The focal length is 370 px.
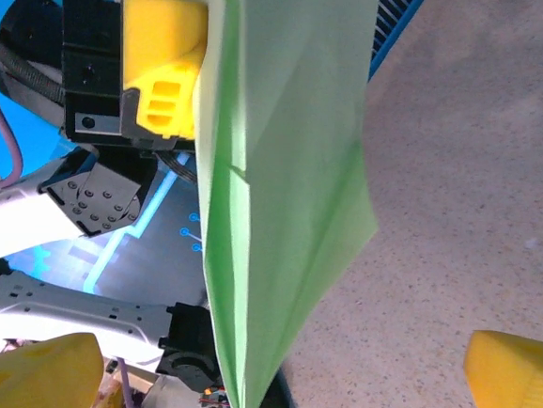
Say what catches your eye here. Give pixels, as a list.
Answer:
- plane (285, 173)

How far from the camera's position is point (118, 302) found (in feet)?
1.444

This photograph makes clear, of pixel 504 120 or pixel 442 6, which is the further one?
pixel 442 6

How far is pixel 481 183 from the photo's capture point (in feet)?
1.203

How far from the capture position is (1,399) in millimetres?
63

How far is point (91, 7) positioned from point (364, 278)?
1.233 feet

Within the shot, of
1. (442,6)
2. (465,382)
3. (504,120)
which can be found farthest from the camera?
(442,6)

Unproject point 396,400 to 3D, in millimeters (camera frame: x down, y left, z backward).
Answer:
(176, -113, -322)

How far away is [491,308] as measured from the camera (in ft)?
0.965

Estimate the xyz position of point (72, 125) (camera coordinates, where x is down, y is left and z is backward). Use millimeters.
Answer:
(-38, 96, -180)

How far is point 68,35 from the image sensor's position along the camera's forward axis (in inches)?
6.58

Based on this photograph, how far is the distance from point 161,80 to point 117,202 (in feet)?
0.575

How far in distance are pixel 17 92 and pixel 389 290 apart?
0.372m

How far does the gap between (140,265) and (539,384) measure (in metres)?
0.767

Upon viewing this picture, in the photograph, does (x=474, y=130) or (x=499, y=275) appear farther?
(x=474, y=130)

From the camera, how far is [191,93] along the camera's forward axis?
0.448 feet

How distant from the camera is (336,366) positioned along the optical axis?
15.83 inches

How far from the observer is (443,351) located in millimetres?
310
